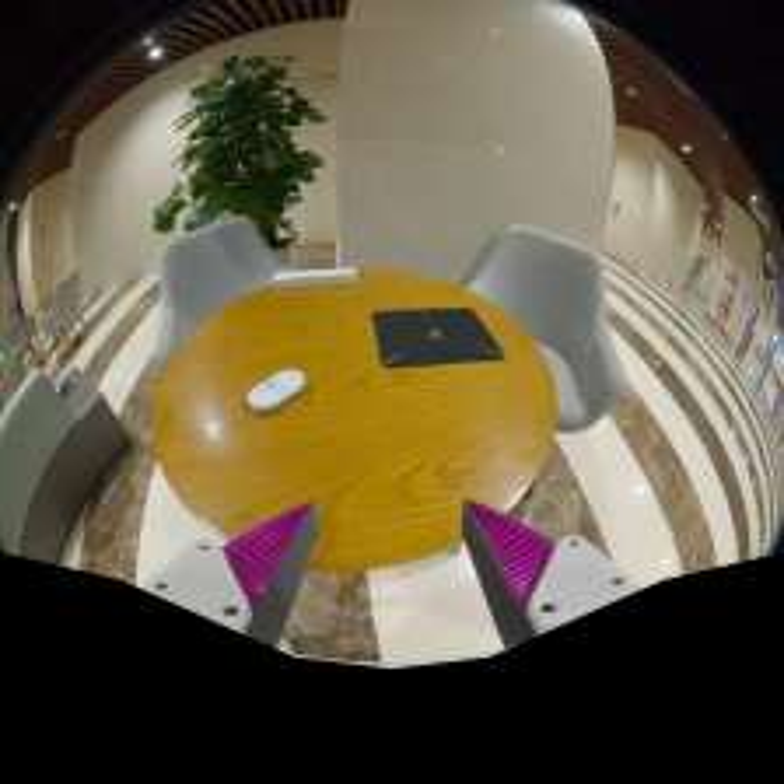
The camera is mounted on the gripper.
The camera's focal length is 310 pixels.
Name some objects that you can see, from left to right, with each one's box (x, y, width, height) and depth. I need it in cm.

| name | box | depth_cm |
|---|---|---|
| gray chair | [154, 217, 133, 154] | 110.4 |
| white computer mouse | [248, 371, 56, 42] | 47.0 |
| white rectangular box | [270, 270, 87, 17] | 77.4 |
| black mouse pad | [371, 308, 133, 60] | 61.5 |
| gray chair | [469, 224, 157, 206] | 111.6 |

